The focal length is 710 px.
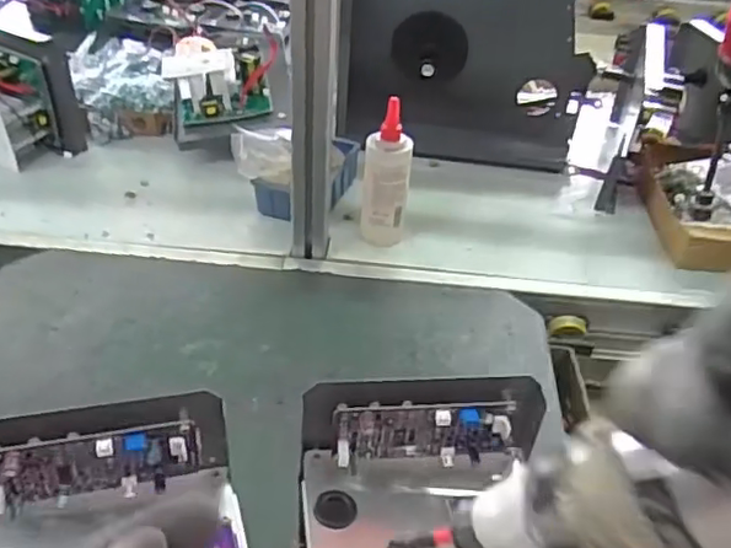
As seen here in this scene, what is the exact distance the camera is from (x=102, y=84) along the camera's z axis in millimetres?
1014

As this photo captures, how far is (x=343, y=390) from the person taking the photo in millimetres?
438

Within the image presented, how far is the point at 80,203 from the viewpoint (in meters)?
0.913

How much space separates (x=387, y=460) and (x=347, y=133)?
65.6cm

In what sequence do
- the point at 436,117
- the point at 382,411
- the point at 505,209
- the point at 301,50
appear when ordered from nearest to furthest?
the point at 382,411
the point at 301,50
the point at 505,209
the point at 436,117

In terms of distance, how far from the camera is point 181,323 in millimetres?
733

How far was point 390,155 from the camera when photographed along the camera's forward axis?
30.91 inches

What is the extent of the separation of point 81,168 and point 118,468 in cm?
65.5

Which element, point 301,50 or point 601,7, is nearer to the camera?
point 301,50

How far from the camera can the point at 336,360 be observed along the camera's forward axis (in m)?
0.706

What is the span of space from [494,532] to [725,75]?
0.554m

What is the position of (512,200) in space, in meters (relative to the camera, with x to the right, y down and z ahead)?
(0.199, -0.099, 0.952)

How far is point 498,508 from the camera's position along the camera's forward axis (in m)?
0.217

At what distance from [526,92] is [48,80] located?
653mm

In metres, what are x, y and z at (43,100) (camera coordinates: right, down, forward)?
(-0.426, -0.230, 0.947)

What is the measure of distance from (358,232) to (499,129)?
31.8 cm

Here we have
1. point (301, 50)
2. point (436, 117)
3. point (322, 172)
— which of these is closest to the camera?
point (301, 50)

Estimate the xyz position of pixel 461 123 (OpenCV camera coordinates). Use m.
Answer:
(0.141, -0.221, 1.038)

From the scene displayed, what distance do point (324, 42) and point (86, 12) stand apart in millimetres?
814

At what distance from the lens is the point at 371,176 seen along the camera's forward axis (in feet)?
2.622

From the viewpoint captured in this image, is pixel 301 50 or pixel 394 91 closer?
pixel 301 50

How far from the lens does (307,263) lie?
82.6cm

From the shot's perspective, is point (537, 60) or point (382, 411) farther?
point (537, 60)
